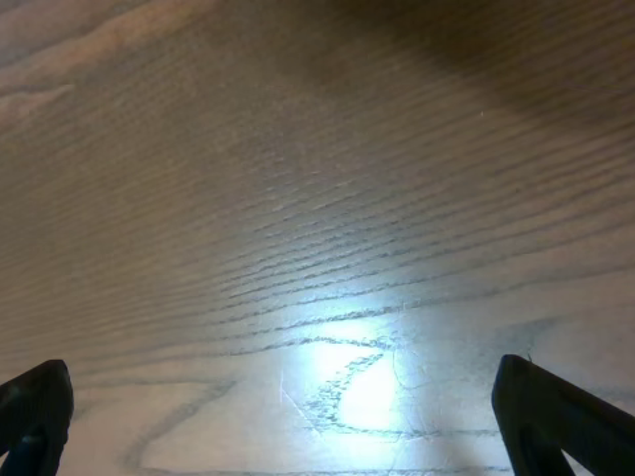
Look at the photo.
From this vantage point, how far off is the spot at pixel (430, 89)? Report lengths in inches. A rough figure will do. That's 7 in.
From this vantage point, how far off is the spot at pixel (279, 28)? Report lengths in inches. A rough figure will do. That's 8 in.
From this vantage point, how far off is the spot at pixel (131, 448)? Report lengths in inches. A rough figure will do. That's 11 in.
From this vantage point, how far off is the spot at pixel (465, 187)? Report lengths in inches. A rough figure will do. That's 8 in.
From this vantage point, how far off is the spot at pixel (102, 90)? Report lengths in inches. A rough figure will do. That's 8 in.
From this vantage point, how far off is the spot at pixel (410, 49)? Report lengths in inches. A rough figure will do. That's 7 in.
